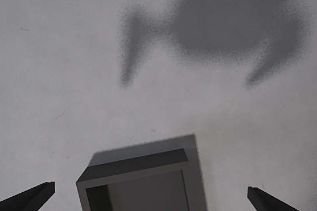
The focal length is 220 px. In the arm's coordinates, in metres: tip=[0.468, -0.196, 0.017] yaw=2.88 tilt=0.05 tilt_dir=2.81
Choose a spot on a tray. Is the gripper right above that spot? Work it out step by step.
Tray: pixel (140, 200)
Spot straight below the gripper: (151, 136)
Error right in the picture ≈ -0.010 m
Error up in the picture ≈ -0.064 m
Picture right, in the arm's axes = (cos(yaw), sin(yaw)) = (cos(2.88), sin(2.88)) = (-0.966, 0.259)
Picture up, in the arm's axes = (-sin(yaw), cos(yaw)) = (-0.259, -0.966)
Move = error right * picture right + error up * picture up = -0.010 * (-0.966, 0.259) + (-0.064) * (-0.259, -0.966) = (0.026, 0.059) m
Goal = tip + move = (0.468, -0.196) + (0.026, 0.059) = (0.494, -0.137) m
Distance to move = sqrt(0.026^2 + 0.059^2) = 0.064 m
Lined up (within 0.02 m)? 0.064 >= 0.02, so no
